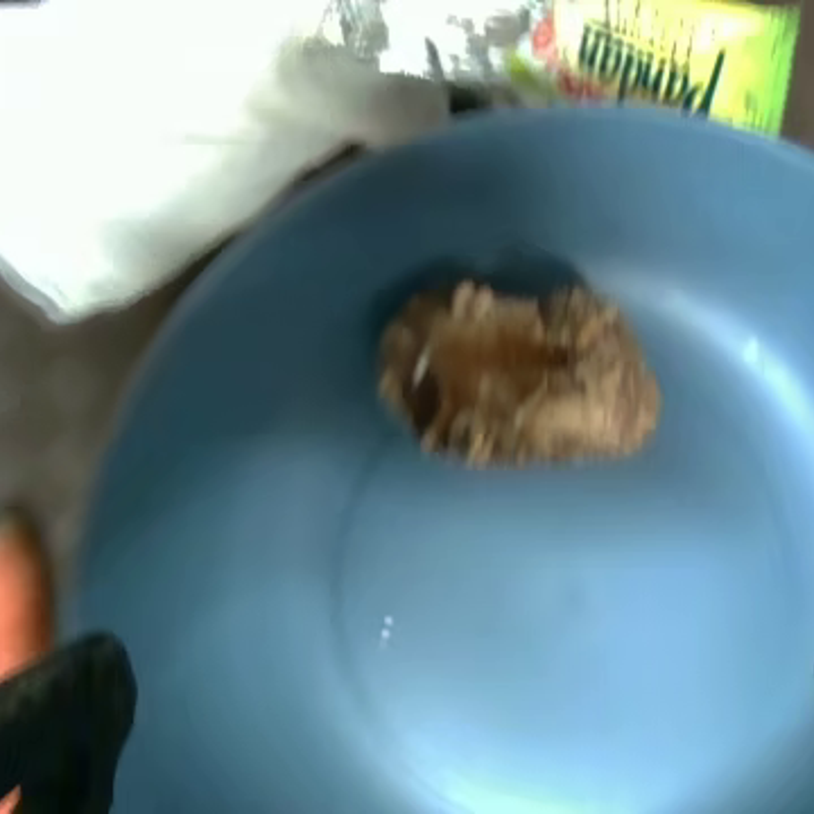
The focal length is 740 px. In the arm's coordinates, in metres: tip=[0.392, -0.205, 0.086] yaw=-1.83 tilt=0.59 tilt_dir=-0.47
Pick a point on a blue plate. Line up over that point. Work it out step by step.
Blue plate: pixel (433, 636)
Spot straight below the gripper: (426, 590)
Offset right in the picture ≈ 0.002 m
Offset up in the picture ≈ -0.011 m
Picture right, in the arm's axes = (cos(yaw), sin(yaw)) = (cos(-1.83), sin(-1.83)) = (-0.256, -0.967)
Picture up, in the arm's axes = (-sin(yaw), cos(yaw)) = (0.967, -0.256)
Move = offset right · picture right + offset up · picture up = 0.002 · (-0.256, -0.967) + (-0.011) · (0.967, -0.256) = (-0.011, 0.001) m
Target = tip + move = (0.392, -0.205) + (-0.011, 0.001) = (0.381, -0.204) m
Distance to move = √((-0.011)² + 0.001²) = 0.011 m
Lined up before moving (within 0.02 m)? 0.011 < 0.02, so yes
